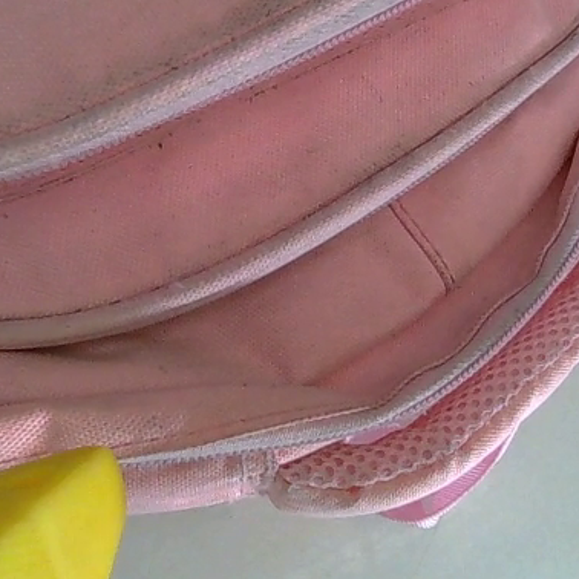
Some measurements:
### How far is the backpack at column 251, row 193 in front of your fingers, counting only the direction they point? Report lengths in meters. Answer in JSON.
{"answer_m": 0.048}

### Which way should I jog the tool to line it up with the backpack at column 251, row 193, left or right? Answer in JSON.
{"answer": "left"}

